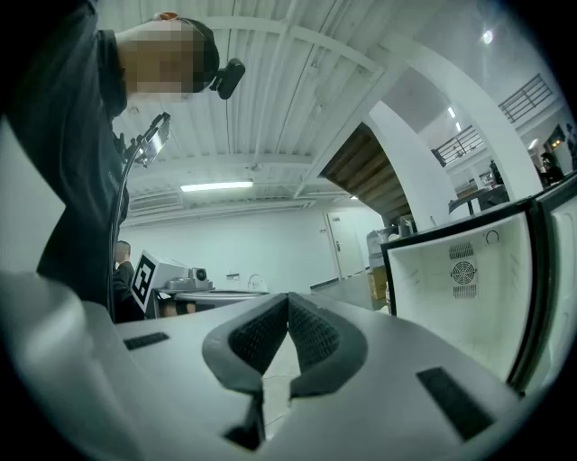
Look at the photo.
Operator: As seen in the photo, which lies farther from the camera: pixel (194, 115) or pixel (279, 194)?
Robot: The farther one is pixel (279, 194).
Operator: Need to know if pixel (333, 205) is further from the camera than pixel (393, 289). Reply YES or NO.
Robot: YES.
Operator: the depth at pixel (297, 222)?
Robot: Pixel (297, 222) sits about 3.74 metres away.
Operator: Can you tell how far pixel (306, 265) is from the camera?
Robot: I'd estimate 3.50 metres.
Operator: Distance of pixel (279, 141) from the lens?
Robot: 1.86 metres from the camera.
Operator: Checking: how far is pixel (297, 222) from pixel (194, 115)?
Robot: The distance is about 3.15 metres.
